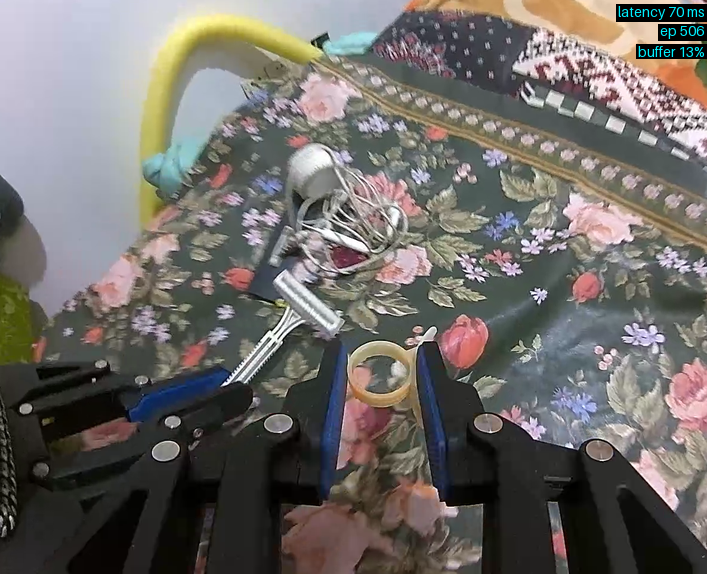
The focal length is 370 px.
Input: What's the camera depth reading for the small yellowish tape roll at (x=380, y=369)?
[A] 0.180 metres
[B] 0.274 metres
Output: A
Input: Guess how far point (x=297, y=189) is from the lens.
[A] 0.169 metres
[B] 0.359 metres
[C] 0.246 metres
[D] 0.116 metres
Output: C
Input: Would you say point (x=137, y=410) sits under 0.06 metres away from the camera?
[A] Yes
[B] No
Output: B
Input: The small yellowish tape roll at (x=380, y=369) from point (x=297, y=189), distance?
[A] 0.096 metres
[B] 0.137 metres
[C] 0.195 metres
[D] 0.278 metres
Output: B
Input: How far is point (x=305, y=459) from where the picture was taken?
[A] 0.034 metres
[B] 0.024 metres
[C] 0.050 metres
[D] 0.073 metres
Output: D
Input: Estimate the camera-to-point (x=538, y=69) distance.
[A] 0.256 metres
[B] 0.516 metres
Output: A
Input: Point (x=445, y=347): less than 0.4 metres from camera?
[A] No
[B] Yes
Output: B
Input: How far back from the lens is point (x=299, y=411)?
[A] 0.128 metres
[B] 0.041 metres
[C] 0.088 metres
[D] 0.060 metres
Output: C
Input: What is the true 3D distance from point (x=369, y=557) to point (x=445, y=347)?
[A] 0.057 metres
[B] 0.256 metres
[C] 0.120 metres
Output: C
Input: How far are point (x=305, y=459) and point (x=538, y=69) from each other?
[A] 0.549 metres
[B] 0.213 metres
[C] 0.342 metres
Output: C
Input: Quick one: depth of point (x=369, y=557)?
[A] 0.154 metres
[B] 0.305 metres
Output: A
